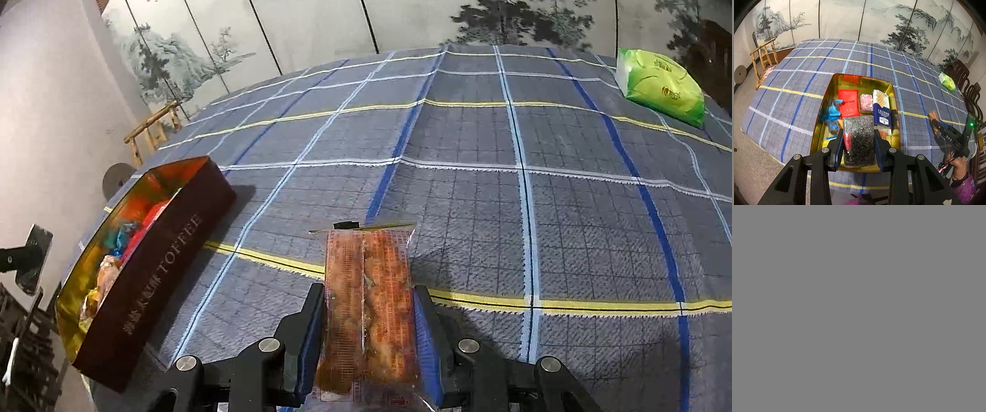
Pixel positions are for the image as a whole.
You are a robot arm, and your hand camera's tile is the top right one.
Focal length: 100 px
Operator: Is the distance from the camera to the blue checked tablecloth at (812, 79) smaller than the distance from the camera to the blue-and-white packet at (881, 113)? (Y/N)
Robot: N
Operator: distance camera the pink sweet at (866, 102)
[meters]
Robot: 0.250 m
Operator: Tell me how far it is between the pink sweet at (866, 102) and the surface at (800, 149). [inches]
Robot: 8.1 in
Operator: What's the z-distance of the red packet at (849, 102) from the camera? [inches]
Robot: 10.0 in
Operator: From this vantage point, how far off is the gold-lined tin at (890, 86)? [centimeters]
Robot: 27.4 cm
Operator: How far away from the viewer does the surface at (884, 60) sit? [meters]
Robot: 0.435 m
